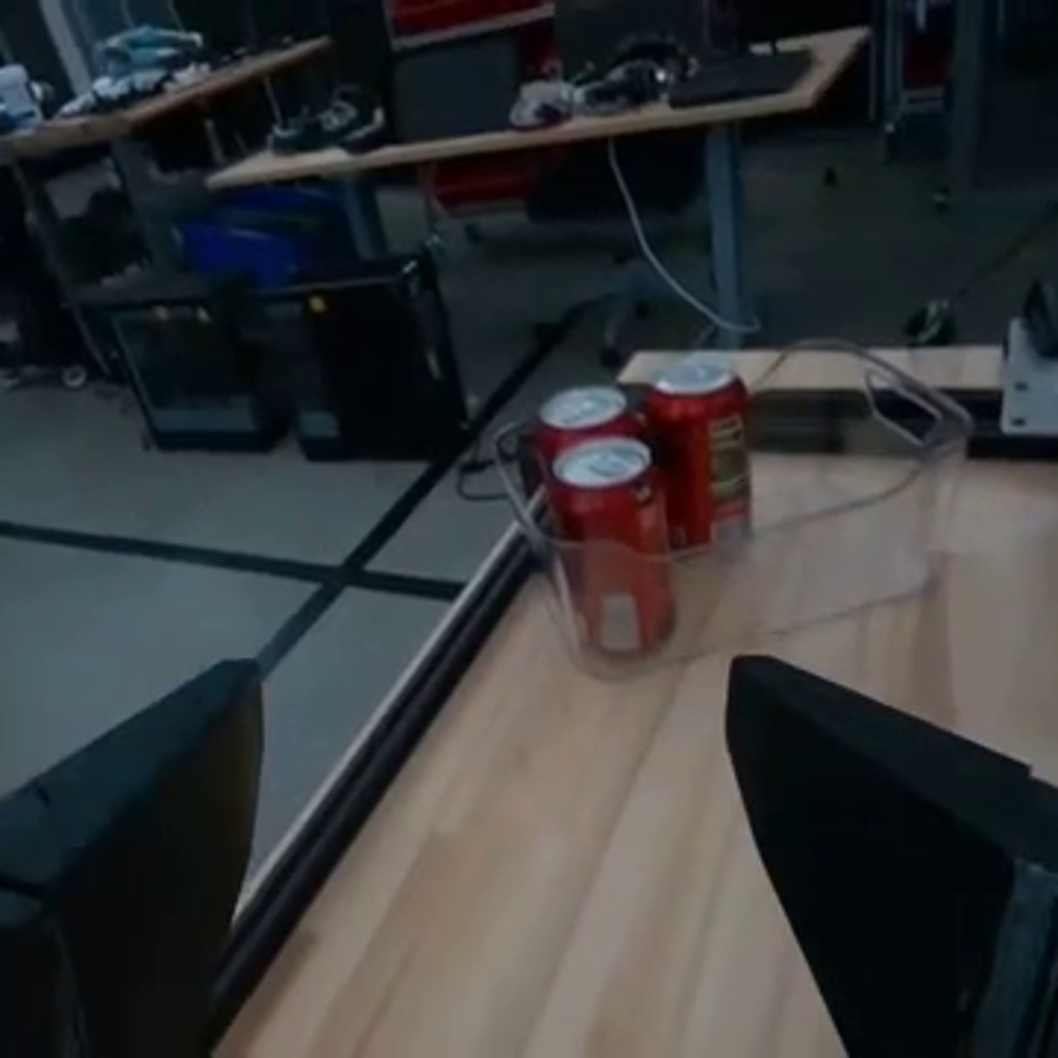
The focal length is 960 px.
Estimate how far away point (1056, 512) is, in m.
0.604
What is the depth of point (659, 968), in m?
0.417
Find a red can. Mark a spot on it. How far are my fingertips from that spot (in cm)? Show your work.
Where the fingertips would meet: pixel (486, 704), depth ≈ 11.0 cm
Red can: pixel (603, 486), depth ≈ 52.5 cm
Forward = object depth - fingertip depth = 52.5 - 11.0 = 41.5 cm
Right of the fingertips ≈ 10.3 cm
Down from the fingertips ≈ -4.8 cm
Distance = √(forward² + right² + down²) = √(41.5² + 10.3² + (-4.8)²) = 43.0 cm
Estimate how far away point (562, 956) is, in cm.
43.4
